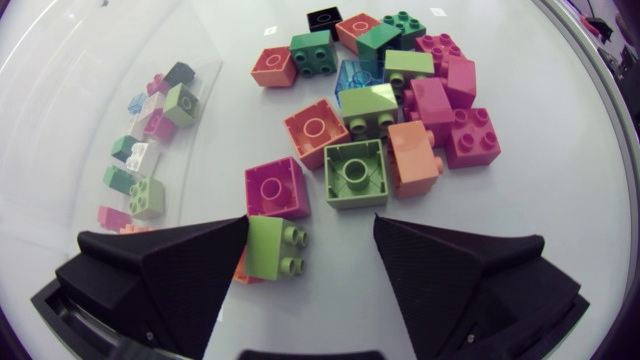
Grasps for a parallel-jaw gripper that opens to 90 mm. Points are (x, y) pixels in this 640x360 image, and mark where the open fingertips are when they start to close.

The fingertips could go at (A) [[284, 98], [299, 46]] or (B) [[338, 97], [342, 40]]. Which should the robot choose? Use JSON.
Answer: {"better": "A", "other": "blocked"}

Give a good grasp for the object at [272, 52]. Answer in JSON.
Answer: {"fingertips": [[249, 84], [350, 64]]}

